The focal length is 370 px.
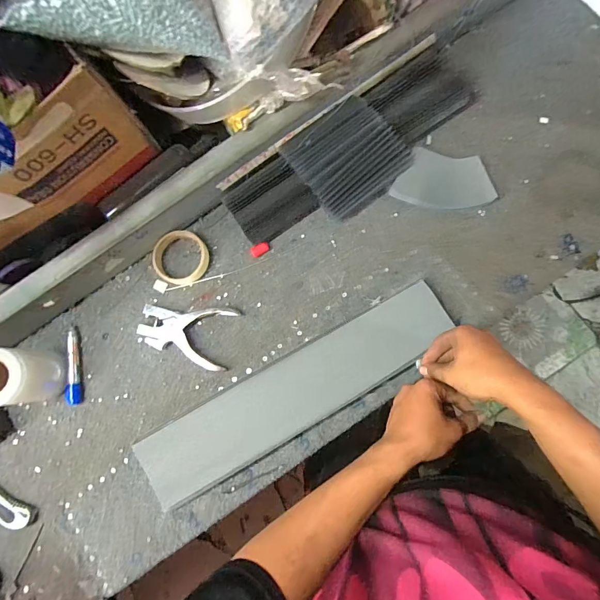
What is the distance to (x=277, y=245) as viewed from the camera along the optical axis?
59.6cm

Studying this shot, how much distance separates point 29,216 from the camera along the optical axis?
54.6cm

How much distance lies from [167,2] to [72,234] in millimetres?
396

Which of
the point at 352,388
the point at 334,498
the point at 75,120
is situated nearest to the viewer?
the point at 334,498

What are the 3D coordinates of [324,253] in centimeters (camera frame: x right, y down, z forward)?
(3.9, -7.5, 58.9)

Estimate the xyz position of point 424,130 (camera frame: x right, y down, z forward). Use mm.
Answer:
(191, -261, 565)

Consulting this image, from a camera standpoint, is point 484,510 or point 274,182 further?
point 274,182

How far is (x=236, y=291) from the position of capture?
0.594 metres

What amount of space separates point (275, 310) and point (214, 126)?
12.28 inches

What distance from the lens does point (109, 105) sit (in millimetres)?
458

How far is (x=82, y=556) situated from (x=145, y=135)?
0.639 metres

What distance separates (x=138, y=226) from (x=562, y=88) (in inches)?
27.83

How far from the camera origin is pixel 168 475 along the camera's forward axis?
1.781 feet

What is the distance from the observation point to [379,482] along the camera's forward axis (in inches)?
15.53

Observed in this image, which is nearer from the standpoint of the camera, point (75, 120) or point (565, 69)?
point (75, 120)

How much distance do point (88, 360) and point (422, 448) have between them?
1.688 feet

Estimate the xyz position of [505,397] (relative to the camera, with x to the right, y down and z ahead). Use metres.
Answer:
(0.218, 0.104, 0.389)

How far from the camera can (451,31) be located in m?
0.590

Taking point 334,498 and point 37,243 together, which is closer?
point 334,498

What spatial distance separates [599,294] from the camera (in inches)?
54.65

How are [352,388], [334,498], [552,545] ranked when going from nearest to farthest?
[552,545] → [334,498] → [352,388]

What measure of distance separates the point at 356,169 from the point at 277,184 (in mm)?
126

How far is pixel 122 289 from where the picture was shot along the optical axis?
1.990ft
